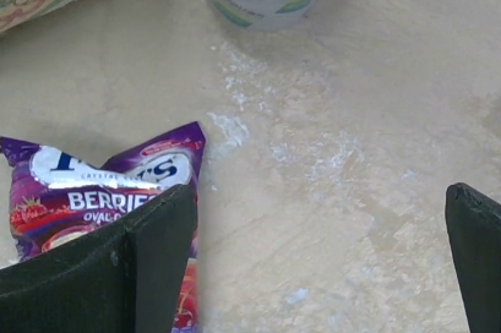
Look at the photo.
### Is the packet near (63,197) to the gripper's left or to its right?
left

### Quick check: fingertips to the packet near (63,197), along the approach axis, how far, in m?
0.065

